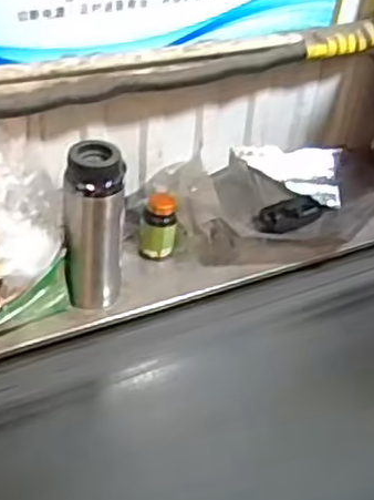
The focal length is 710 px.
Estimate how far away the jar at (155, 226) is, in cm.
106.2
